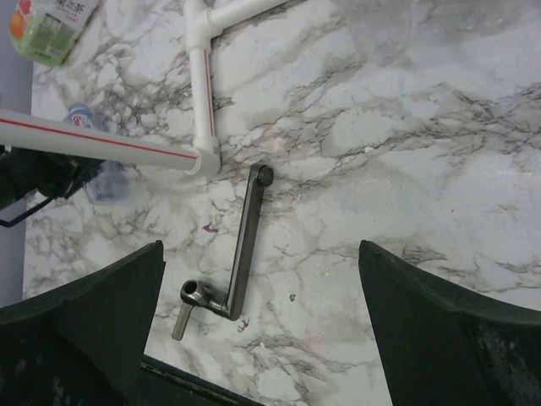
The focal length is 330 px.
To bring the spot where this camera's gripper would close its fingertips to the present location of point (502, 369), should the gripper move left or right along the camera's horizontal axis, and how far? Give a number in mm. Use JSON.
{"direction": "right", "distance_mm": 46}

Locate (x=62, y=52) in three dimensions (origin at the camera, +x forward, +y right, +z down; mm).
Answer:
(622, -400, -290)

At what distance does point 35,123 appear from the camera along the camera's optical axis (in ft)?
0.81

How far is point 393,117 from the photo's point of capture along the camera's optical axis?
0.34m

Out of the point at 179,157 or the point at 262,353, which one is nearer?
the point at 179,157

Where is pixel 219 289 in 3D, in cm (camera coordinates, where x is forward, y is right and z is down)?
(44.3, -7.2, 11.3)

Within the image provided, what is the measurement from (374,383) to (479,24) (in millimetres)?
362

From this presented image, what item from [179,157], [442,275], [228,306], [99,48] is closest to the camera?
[442,275]

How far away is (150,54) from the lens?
520 millimetres

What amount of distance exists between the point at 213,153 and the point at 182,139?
0.288 ft

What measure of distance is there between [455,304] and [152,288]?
109 millimetres

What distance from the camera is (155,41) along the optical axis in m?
0.52

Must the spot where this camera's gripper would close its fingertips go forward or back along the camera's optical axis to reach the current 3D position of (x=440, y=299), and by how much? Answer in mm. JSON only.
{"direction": "back", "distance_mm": 68}

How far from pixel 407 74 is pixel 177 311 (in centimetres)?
42.5

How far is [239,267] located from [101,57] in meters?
0.47

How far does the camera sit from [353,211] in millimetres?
354

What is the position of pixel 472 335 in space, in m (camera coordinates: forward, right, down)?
(0.063, 0.039, 0.025)

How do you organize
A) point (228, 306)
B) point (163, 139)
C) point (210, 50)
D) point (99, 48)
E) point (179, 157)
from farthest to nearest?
point (99, 48) → point (163, 139) → point (210, 50) → point (228, 306) → point (179, 157)

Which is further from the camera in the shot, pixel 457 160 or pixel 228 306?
pixel 228 306

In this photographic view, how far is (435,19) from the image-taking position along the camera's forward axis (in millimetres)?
317

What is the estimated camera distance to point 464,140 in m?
0.30

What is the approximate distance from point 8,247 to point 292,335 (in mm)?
687

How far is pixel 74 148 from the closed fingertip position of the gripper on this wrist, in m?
0.21

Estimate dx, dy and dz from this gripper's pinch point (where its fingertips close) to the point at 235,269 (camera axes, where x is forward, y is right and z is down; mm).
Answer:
(251, -40, 58)

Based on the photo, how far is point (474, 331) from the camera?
0.205ft

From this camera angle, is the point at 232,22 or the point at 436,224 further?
the point at 232,22

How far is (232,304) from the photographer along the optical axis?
402 mm
